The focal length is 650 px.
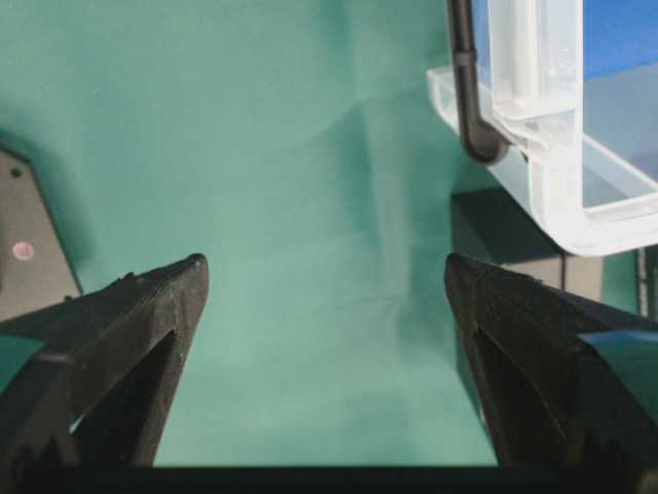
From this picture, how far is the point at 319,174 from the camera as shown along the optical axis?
387mm

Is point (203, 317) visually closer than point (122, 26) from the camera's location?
No

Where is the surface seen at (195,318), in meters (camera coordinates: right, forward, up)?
(-0.030, 0.160, -0.019)

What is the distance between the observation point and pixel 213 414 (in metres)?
0.458

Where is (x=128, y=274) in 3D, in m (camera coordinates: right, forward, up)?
(-0.112, 0.385, -0.019)

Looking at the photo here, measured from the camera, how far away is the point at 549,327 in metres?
0.105

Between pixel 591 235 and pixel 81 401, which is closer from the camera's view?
pixel 81 401

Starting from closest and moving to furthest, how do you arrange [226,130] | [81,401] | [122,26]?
[81,401] < [122,26] < [226,130]

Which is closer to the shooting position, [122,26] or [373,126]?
[122,26]

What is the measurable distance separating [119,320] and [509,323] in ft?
0.226

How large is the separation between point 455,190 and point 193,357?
0.202 m

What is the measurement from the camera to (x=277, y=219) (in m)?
0.396

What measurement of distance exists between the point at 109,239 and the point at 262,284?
97mm

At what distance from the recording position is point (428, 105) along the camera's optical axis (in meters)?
0.377

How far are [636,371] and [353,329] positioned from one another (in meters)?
0.353

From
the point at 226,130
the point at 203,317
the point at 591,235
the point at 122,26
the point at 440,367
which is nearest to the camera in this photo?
the point at 591,235

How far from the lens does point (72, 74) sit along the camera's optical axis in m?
0.343

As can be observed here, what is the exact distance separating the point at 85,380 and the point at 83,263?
0.311m

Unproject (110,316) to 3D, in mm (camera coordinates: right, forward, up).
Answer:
(-36, 114, -13)

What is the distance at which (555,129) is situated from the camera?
21.7 cm

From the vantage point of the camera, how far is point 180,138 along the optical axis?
1.200 ft

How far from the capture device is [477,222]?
0.375 m

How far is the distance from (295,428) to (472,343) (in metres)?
0.353
